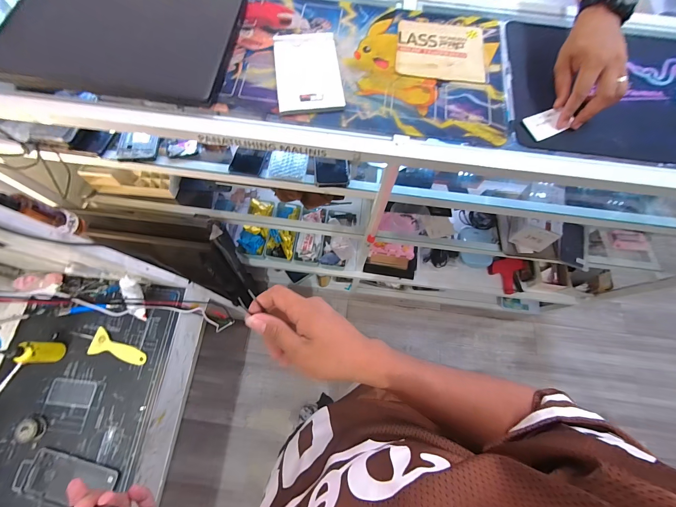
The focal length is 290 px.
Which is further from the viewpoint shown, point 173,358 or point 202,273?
point 202,273

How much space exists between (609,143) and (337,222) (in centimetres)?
82.4

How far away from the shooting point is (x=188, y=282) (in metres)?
0.67

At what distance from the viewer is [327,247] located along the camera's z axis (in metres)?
1.15

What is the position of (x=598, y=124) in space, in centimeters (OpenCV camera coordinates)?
(41.3, -20.6, 46.3)

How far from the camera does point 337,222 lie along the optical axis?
3.821 ft

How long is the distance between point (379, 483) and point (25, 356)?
70.6cm

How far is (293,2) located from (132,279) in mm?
616

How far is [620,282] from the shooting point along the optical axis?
100.9 cm

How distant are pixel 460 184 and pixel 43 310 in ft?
3.71

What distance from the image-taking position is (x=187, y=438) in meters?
1.23

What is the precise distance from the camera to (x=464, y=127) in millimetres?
468

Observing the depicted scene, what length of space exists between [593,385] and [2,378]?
6.876 feet

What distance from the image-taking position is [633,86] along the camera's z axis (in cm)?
50.0

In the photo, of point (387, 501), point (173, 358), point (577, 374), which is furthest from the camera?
point (577, 374)

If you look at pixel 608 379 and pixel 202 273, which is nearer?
pixel 202 273

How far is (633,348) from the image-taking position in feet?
4.54

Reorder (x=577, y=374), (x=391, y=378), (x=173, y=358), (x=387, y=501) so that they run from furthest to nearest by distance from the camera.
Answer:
(x=577, y=374) → (x=173, y=358) → (x=391, y=378) → (x=387, y=501)

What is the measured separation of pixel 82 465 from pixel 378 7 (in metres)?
1.04

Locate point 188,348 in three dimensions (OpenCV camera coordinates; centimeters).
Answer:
(-35.9, 22.8, 70.0)

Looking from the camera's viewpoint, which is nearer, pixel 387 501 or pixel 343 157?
pixel 387 501

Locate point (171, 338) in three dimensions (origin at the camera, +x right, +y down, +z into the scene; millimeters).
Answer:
(-361, 184, 635)

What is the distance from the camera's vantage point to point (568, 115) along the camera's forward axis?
0.45m
